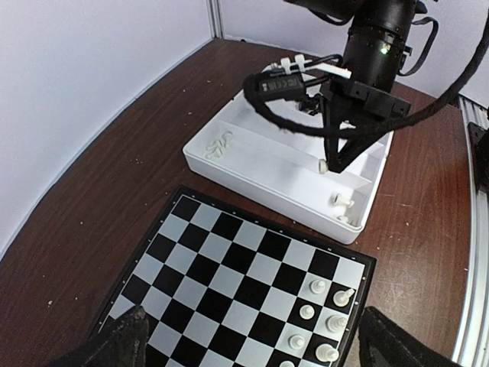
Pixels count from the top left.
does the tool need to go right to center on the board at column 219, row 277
No

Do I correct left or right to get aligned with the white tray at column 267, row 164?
Right

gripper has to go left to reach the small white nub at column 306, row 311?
No

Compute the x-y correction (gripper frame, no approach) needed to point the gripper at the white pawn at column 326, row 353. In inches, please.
Right 3.0 inches / down 6.3 inches

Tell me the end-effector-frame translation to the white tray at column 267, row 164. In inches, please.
Right 0.8 inches / down 1.4 inches / forward 12.1 inches

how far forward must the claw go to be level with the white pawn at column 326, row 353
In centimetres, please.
7.2 centimetres

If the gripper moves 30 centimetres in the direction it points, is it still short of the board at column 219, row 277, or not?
No

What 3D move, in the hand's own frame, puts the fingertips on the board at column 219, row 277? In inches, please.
Left 1.5 inches / down 4.8 inches / forward 6.1 inches

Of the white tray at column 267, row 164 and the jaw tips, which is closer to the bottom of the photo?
The jaw tips

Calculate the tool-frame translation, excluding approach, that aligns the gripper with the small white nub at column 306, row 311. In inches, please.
Right 2.3 inches / down 5.3 inches

